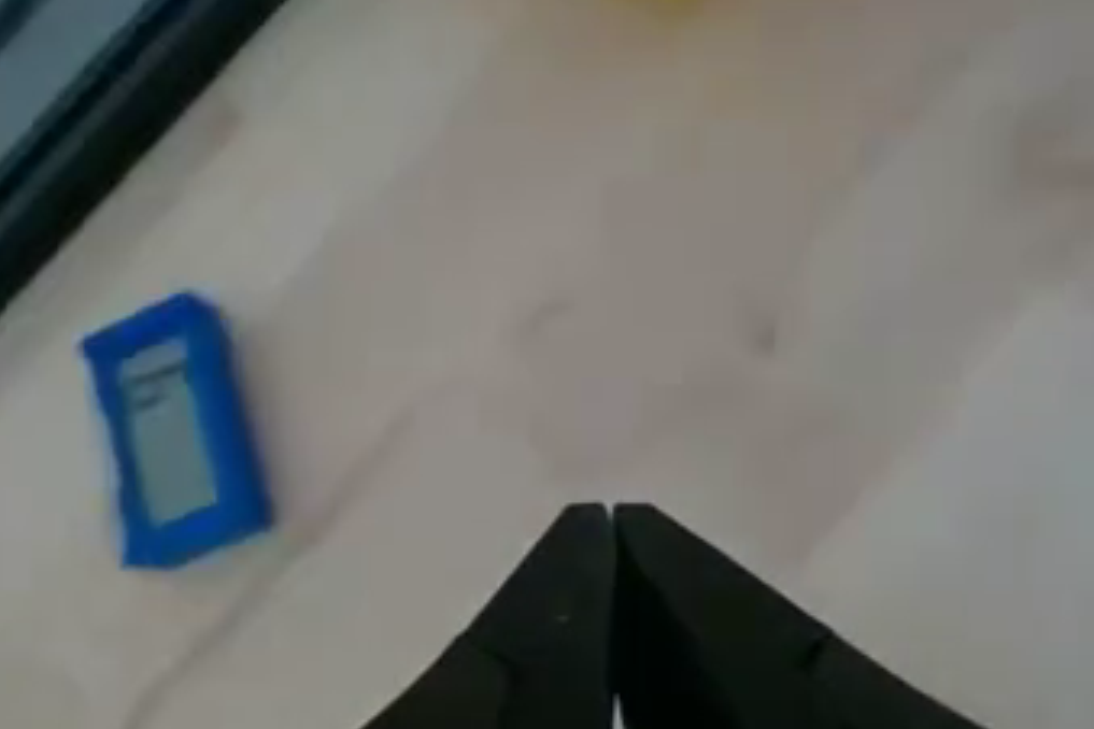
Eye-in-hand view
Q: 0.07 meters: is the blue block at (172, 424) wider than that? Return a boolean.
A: False
